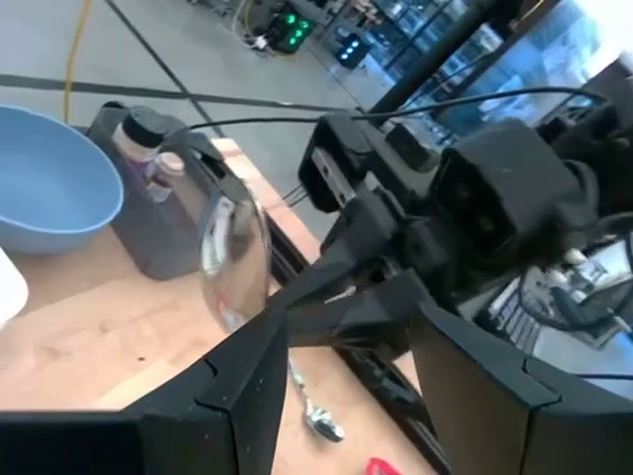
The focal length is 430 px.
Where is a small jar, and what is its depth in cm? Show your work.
Location: (140, 131)
Opposite edges: (118, 127), (157, 149)
Size in pixels = √((157 − 118)² + (149 − 127)²) = 45 px
Actual size ≈ 4.5 cm
Distance = focal length × actual size ÷ size in pixels = 430 × 4.5 ÷ 45 = 43.0 cm
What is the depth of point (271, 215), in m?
0.715
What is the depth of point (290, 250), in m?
0.665
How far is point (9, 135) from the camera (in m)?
0.398
